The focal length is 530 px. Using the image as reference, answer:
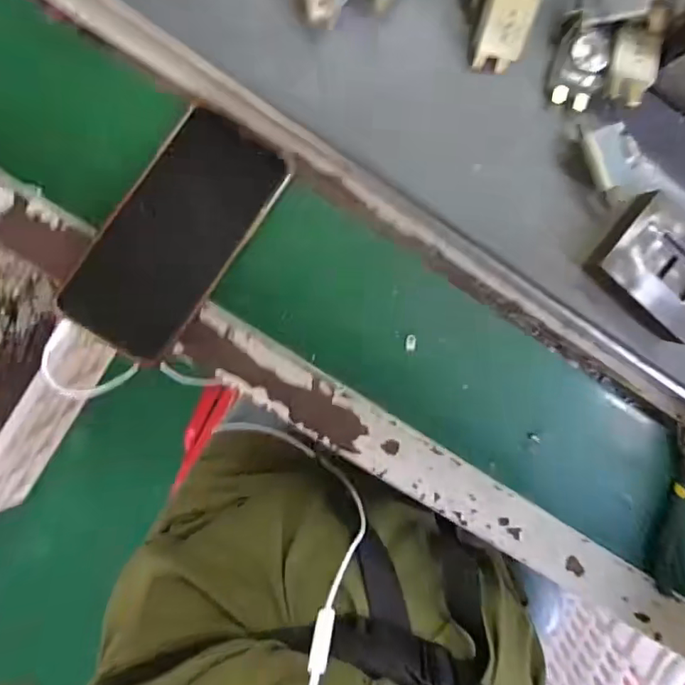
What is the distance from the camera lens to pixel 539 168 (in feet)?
1.08

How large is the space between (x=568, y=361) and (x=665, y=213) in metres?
0.13

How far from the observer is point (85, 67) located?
37.2cm

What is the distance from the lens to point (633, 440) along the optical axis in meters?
0.40

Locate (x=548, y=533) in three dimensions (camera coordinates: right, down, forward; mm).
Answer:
(152, 137, 398)

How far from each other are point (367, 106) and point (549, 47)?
5.04 inches

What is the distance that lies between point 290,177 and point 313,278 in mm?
70

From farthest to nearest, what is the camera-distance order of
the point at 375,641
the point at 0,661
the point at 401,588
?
the point at 0,661, the point at 401,588, the point at 375,641

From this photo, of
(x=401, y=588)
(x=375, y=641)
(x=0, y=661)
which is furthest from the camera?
(x=0, y=661)

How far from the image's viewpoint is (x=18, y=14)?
0.34 metres

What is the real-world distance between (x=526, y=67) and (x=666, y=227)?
0.14m

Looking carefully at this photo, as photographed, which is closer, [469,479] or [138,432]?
[469,479]

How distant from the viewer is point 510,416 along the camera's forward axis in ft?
1.35

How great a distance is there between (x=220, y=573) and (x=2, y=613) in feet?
3.43

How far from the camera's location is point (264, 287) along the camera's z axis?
14.49 inches

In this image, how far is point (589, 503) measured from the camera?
414 millimetres

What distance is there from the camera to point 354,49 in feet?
1.04

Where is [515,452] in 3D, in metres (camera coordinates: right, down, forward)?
(0.133, 0.082, 0.410)

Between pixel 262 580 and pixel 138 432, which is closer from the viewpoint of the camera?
pixel 262 580

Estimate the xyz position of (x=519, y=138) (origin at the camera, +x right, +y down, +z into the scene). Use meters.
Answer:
(0.116, -0.134, 0.325)

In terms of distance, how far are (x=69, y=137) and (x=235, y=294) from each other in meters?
0.17

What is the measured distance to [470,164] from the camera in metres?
0.33

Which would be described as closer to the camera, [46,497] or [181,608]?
[181,608]
